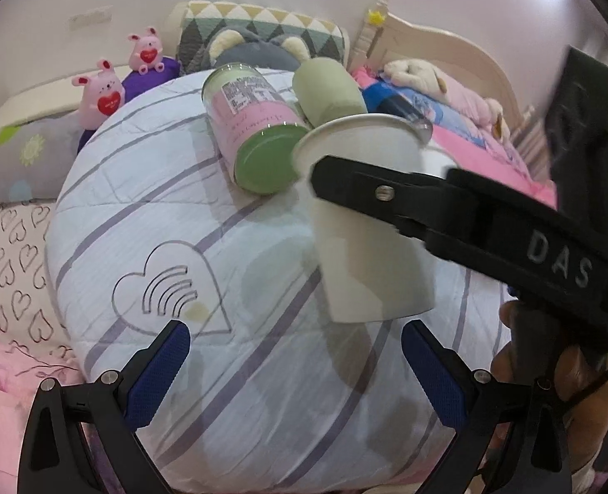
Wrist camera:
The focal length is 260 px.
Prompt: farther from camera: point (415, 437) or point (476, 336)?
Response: Point (476, 336).

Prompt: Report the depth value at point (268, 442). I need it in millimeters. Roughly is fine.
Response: ~102 millimeters.

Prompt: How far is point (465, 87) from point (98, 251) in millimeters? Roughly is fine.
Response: ~1740 millimeters.

